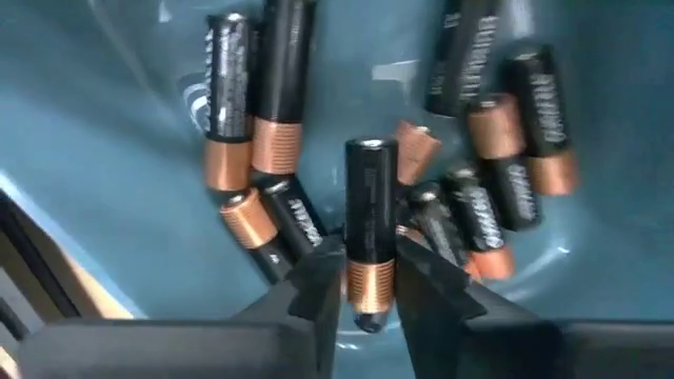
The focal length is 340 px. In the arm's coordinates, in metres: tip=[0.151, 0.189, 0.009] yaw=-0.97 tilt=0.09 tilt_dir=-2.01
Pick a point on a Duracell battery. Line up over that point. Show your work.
Duracell battery: pixel (530, 67)
Going straight down, the gripper lands at: (370, 251)
Gap right in the image ≈ 0.046 m
Gap up in the image ≈ 0.055 m
Image right, in the arm's axes = (cos(yaw), sin(yaw)) = (cos(-0.97), sin(-0.97)) = (0.565, -0.825)
Image up, in the arm's axes = (-sin(yaw), cos(yaw)) = (0.825, 0.565)
Move = gap right × image right + gap up × image up = 0.046 × (0.565, -0.825) + 0.055 × (0.825, 0.565) = (0.071, -0.007) m
Goal = tip + move = (0.151, 0.189) + (0.071, -0.007) = (0.222, 0.182) m
Length of the move = √(0.071² + (-0.007)²) = 0.071 m
Already lined up (within 0.02 m)? 0.071 ≥ 0.02, so no
